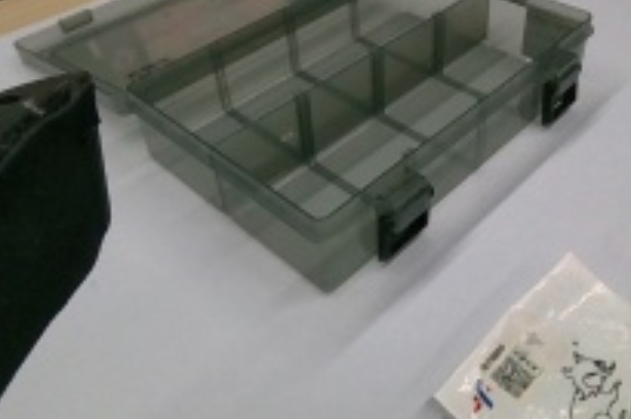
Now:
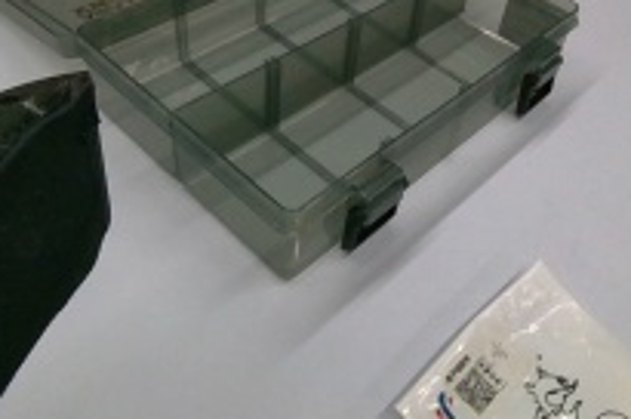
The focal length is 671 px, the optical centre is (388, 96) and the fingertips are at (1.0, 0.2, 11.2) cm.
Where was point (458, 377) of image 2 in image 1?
[494, 365]
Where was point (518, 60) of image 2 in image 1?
[533, 70]
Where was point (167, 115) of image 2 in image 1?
[209, 151]
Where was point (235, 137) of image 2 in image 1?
[278, 169]
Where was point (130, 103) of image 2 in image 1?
[182, 149]
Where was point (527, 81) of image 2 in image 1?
[547, 90]
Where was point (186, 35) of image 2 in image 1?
[227, 86]
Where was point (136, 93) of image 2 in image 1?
[186, 138]
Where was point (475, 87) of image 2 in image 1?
[491, 98]
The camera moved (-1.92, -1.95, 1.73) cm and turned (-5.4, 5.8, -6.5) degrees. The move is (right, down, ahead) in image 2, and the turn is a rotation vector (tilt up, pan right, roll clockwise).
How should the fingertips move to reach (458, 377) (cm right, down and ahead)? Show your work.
Same point in image 1: (494, 365)
Lens distortion: small
Corrected for the turn = (494, 365) rotated by (5.4, -5.8, 6.5) degrees = (397, 298)
Disparity in y = 298 − 377 = -79 px
Pixels from centre = 298 − 96 = 202 px
Depth = (focal length × move down − pixels from centre × move ahead) ÷ disparity = (671 × (-1.95) − 202 × 1.73) ÷ (-79) = (-1308.45 − 349.46) ÷ (-79) = -1657.91 ÷ (-79) = 21.0 cm
Right of the camera = (x − centre x) × depth ÷ focal length = (458 − 388) × 21.0 ÷ 671 = 2.2 cm
Down from the camera = (y − centre y) × depth ÷ focal length = (377 − 96) × 21.0 ÷ 671 = 8.8 cm
From the fingertips = (right, down, depth) − fingertips = (2.2, 8.8, 21.0) − (1.0, 0.2, 11.2) = (1.2, 8.6, 9.8) cm
If I closed now, would that point be between the fingertips? no
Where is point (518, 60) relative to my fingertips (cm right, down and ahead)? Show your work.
Same point in image 1: (533, 70)
Lens distortion: small
Corrected for the turn = (533, 70) rotated by (5.4, -5.8, 6.5) degrees = (470, 20)
Disparity in x = 470 − 518 = -48 px
Pixels from centre = 470 − 388 = 82 px
Depth = (focal length × move right − pixels from centre × move ahead) ÷ disparity = (671 × (-1.92) − 82 × 1.73) ÷ (-48) = (-1288.32 − 141.86) ÷ (-48) = -1430.18 ÷ (-48) = 29.8 cm
Right of the camera = (x − centre x) × depth ÷ focal length = (518 − 388) × 29.8 ÷ 671 = 5.8 cm
Down from the camera = (y − centre y) × depth ÷ focal length = (60 − 96) × 29.8 ÷ 671 = -1.6 cm
From the fingertips = (right, down, depth) − fingertips = (5.8, -1.6, 29.8) − (1.0, 0.2, 11.2) = (4.8, -1.8, 18.6) cm
If I closed now, would that point be between the fingertips? no
